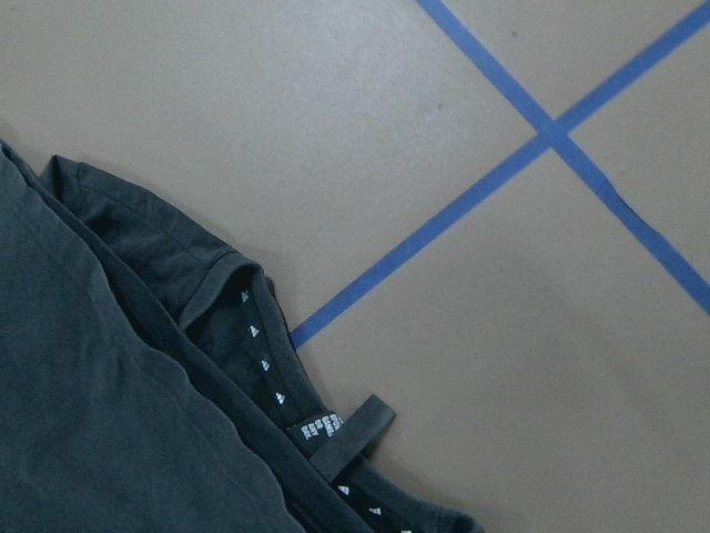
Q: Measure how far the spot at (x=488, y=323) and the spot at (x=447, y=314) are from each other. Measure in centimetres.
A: 2.1 centimetres
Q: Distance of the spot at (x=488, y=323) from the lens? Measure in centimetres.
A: 26.6 centimetres
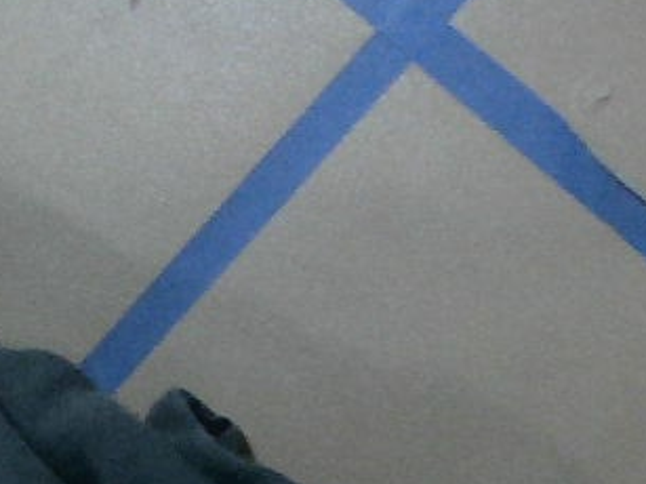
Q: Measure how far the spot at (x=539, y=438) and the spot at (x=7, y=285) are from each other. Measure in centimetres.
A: 11.9 centimetres
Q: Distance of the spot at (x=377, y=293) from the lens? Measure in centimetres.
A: 19.5 centimetres
